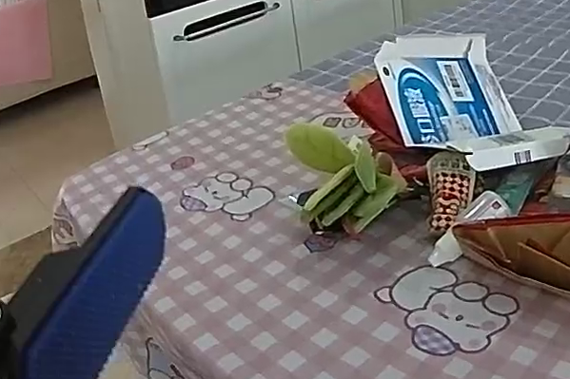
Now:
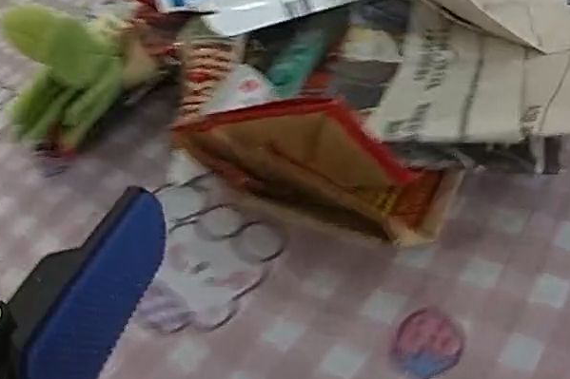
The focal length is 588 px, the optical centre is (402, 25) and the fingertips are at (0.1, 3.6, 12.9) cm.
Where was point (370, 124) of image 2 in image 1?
out of view
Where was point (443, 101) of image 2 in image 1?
out of view
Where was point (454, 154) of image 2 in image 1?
out of view
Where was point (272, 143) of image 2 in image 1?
[529, 240]
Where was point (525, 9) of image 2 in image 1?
out of view
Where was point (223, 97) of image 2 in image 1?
[480, 210]
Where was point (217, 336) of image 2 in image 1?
[478, 357]
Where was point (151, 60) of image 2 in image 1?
[403, 179]
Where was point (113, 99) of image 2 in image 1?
[387, 204]
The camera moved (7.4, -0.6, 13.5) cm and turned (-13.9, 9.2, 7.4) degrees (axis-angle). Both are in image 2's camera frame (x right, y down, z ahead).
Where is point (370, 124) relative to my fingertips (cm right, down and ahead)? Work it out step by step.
Same point in image 1: out of view, so can't triangulate
Depth: about 20.3 cm
Right of the camera = (x - centre x) * depth / focal length = (370 - 402) * 20.3 / 588 = -1.1 cm
Down from the camera = (y - centre y) * depth / focal length = (124 - 25) * 20.3 / 588 = 3.4 cm
From the fingertips = (right, down, depth) - fingertips = (-1.1, 3.4, 20.3) - (0.1, 3.6, 12.9) = (-1.2, -0.2, 7.4) cm
Between the fingers? no
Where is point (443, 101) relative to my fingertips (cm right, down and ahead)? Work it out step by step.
Same point in image 1: out of view, so can't triangulate
Depth: about 21.4 cm
Right of the camera = (x - centre x) * depth / focal length = (443 - 402) * 21.4 / 588 = 1.5 cm
Down from the camera = (y - centre y) * depth / focal length = (101 - 25) * 21.4 / 588 = 2.8 cm
From the fingertips = (right, down, depth) - fingertips = (1.5, 2.8, 21.4) - (0.1, 3.6, 12.9) = (1.4, -0.8, 8.5) cm
Between the fingers? no
